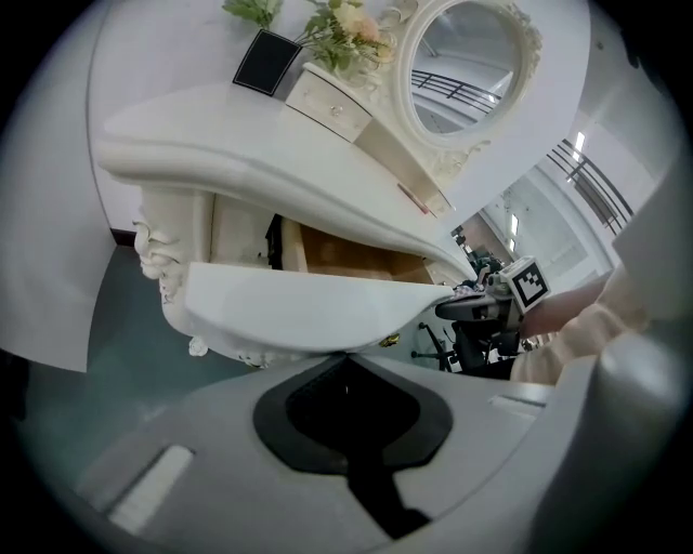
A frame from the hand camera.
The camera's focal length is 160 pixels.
Between the point at (393, 228) and the point at (415, 277), the more distant from the lens is the point at (415, 277).
In camera coordinates, the point at (200, 231) has a depth of 0.12 m.
When the point at (460, 313) and the point at (396, 263) are compared by camera distance, the farther is the point at (396, 263).
